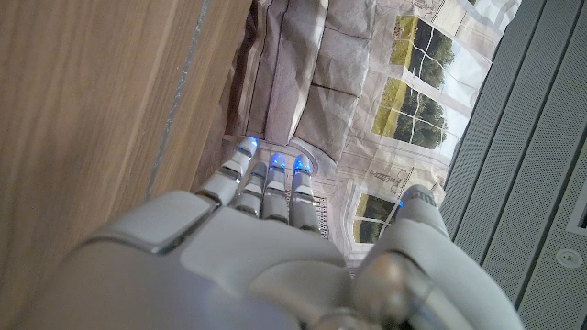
Question: Where along the depth axis is the spot at (x=82, y=162), counting from the camera? I need it in centimetres.
Answer: 19.4 cm.

Question: Let me know the depth of the spot at (x=464, y=58). I need it in centimetres.
Answer: 68.2 cm.

Question: Which is farther from the spot the photo was taken from, the spot at (x=528, y=65) or the spot at (x=149, y=140)?
Answer: The spot at (x=528, y=65).

Question: Distance of the spot at (x=94, y=195) from the lens? I need it in centimetres.
Answer: 22.7 cm.

Question: Depth to the spot at (x=537, y=211), please. I need it in centimetres.
Answer: 102.4 cm.

Question: Distance from the spot at (x=77, y=209) to the spot at (x=94, y=195)? I need it in centimetres.
Answer: 2.1 cm.

Question: What's the camera's distance to the spot at (x=77, y=209)? I need it in centimetres.
Answer: 20.9 cm.

Question: How far apart are the spot at (x=528, y=65) and the spot at (x=149, y=140) in real space, point to point? I need it in centimetres.
Answer: 202.6 cm.

